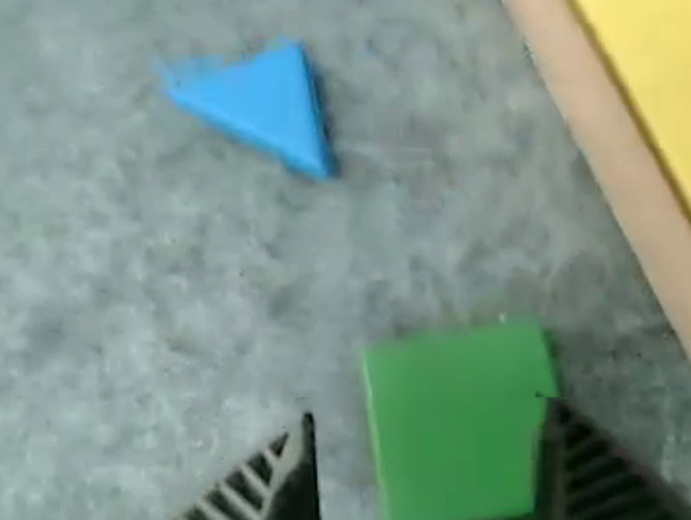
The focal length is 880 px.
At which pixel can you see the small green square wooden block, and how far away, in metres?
(458,427), 0.158 metres

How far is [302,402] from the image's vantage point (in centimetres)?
18.0

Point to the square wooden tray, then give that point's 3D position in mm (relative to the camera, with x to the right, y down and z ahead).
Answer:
(654, 207), at (59, -10, 166)

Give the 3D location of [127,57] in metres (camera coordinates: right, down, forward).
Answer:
(-0.054, -0.051, 0.229)

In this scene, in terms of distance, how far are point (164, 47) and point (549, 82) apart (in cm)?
9.8

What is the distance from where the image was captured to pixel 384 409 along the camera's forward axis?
0.539 feet

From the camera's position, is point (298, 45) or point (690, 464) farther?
point (298, 45)

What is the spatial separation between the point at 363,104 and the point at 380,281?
1.70 inches

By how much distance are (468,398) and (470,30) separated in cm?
8.7

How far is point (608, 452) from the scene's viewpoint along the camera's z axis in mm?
111

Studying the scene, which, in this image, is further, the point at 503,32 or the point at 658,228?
the point at 503,32

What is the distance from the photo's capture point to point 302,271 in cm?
19.1

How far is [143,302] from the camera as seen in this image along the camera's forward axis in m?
0.201

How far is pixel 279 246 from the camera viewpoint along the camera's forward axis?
195 mm

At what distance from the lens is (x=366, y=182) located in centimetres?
19.4

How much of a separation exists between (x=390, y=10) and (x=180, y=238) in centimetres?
7.2

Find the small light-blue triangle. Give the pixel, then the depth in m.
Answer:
[261,108], 0.197 m

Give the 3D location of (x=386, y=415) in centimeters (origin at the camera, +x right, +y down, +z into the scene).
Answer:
(0.8, 2.9, 16.4)

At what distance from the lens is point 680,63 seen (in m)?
0.172

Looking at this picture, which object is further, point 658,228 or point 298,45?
point 298,45
